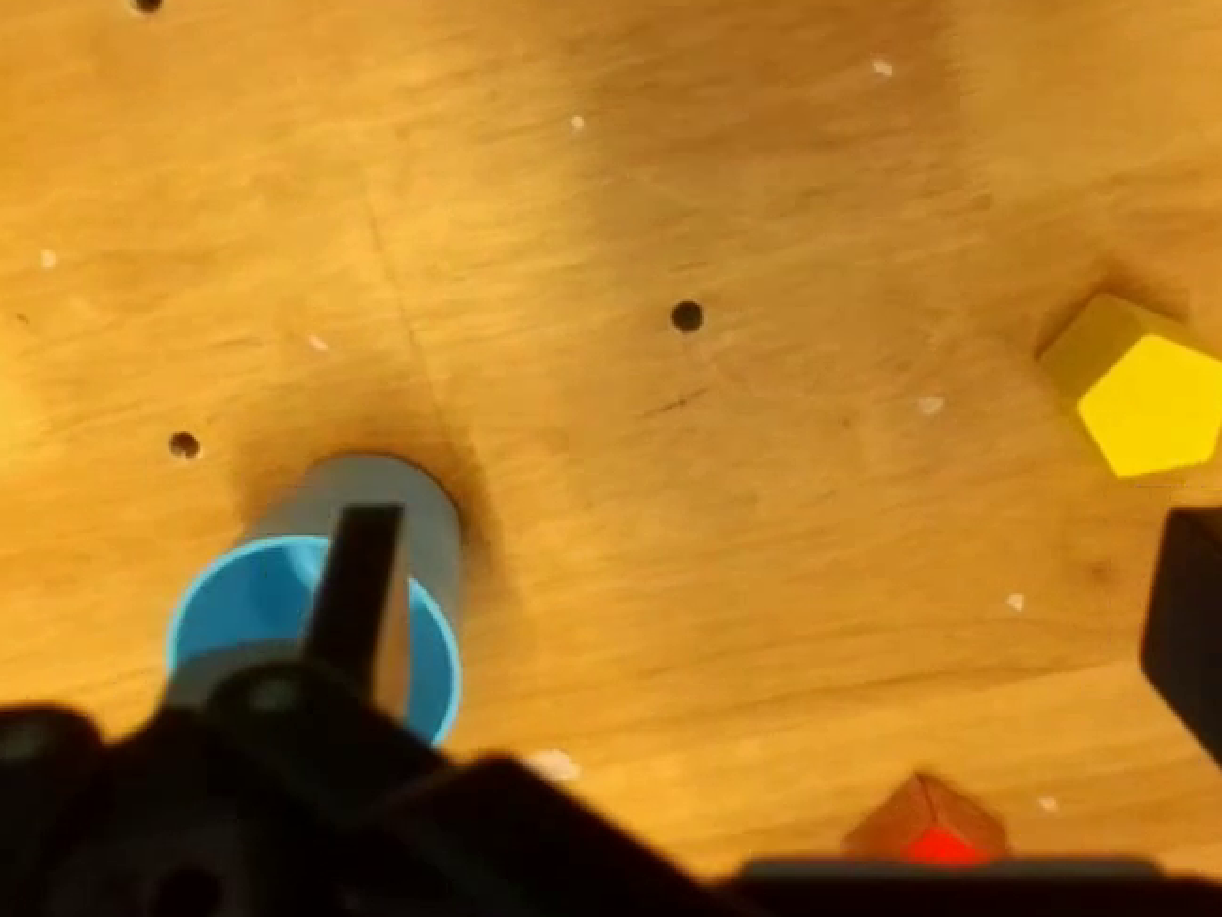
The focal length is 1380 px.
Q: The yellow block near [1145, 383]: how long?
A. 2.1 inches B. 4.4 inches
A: A.
